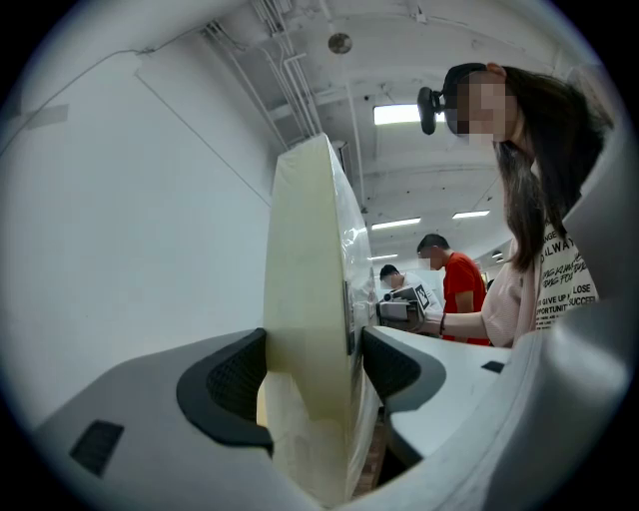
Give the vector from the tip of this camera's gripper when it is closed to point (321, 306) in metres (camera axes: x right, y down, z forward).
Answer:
(-0.006, -0.019, -0.014)

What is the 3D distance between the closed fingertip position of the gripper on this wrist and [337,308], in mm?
25

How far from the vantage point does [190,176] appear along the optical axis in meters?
0.651

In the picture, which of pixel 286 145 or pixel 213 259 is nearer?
pixel 213 259

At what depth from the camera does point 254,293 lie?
117.6 cm

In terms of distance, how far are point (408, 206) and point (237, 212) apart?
4320mm

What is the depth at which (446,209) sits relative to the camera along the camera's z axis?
367.9 centimetres

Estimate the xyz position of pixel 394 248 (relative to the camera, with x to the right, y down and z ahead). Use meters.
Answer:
(3.140, -0.281, 5.847)

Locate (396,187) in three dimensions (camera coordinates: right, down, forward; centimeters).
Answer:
(182.2, -158.8, 312.8)

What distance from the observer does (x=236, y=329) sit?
923 mm

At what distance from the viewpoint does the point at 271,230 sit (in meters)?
0.115

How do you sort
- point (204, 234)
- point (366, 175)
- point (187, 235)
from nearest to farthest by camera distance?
point (187, 235), point (204, 234), point (366, 175)

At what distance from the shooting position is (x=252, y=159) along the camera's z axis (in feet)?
4.009

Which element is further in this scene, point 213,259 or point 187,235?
point 213,259

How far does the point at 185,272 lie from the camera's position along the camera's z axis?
0.633 meters

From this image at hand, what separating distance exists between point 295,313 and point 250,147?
1.639m

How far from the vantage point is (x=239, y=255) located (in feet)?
3.451

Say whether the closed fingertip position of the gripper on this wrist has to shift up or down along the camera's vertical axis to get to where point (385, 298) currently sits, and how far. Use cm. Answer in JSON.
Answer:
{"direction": "down", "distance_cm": 5.3}

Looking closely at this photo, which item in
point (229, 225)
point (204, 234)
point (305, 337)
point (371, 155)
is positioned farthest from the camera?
point (371, 155)

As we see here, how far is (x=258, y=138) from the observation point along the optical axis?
129.1 cm

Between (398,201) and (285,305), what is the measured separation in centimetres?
437.0

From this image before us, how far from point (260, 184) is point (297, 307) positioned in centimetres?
156.3

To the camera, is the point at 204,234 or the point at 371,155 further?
the point at 371,155

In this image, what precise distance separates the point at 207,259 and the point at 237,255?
0.260 m

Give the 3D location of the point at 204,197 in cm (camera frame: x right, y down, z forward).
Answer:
(-70.4, -35.5, 76.2)

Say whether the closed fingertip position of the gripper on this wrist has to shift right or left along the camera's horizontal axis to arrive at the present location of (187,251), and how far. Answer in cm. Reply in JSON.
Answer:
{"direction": "left", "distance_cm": 71.2}

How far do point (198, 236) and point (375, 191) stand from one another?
11.523ft
